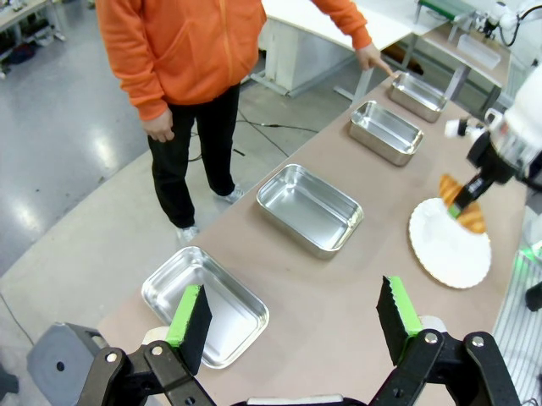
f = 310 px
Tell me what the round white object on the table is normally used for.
Serving food
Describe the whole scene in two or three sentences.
Four metal trays are lined up along a table, with a white plate and a croissant near another robot gripper on the right. A person in an orange hoodie and black trousers stands beside the table, reaching toward the farthest tray. Two dark gripper parts with green pads show at the bottom of the view, and other desks stand in the background.
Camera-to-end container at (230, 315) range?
0.49 m
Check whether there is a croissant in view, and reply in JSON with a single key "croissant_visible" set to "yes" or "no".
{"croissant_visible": "yes"}
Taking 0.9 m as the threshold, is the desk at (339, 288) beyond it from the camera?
No
